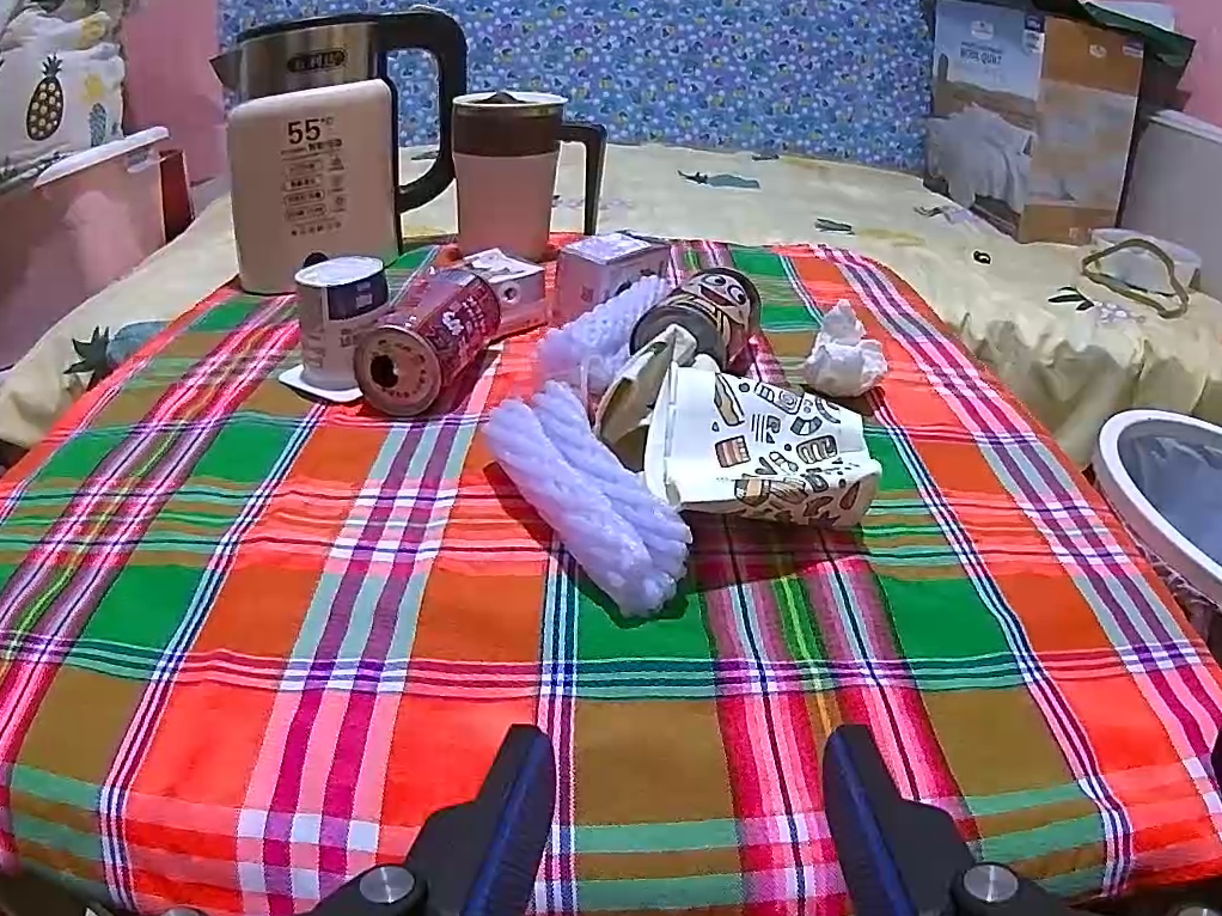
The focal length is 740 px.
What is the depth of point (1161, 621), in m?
0.263
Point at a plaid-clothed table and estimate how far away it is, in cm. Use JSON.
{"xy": [417, 671], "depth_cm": 21.1}
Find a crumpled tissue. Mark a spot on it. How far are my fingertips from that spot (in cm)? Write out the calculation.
Where the fingertips would meet: at (694, 742), depth ≈ 13.1 cm
Crumpled tissue: at (844, 353), depth ≈ 36.4 cm
Ahead = object depth - fingertip depth = 36.4 - 13.1 = 23.3 cm
Right of the fingertips ≈ 7.7 cm
Down from the fingertips ≈ -13.7 cm
Distance = √(ahead² + right² + down²) = √(23.3² + 7.7² + (-13.7)²) = 28.1 cm
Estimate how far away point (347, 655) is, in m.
0.212
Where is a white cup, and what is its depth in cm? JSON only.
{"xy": [340, 311], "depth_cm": 32.0}
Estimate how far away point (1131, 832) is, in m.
0.180
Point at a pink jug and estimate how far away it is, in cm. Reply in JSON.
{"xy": [513, 173], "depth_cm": 48.2}
